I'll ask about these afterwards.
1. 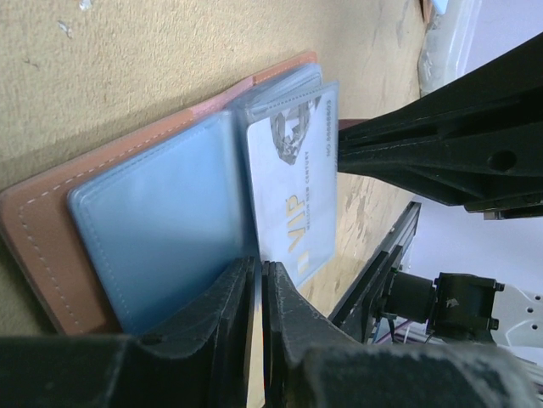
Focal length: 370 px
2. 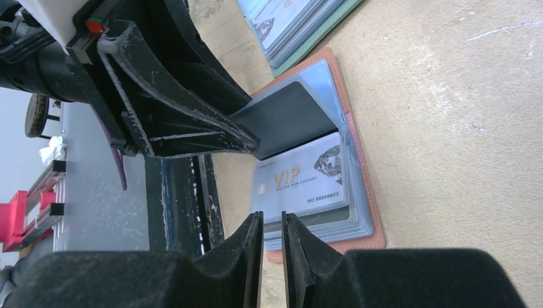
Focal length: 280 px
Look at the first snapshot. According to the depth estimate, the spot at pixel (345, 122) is 7.6 in from the camera.
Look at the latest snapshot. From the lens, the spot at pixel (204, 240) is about 12.2 in away.
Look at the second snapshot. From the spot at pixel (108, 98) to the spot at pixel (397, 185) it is 7.5 in.
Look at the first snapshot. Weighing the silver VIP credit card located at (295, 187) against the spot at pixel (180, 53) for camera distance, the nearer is the spot at pixel (180, 53).
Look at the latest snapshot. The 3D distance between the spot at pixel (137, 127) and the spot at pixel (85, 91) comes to 1.4 in.
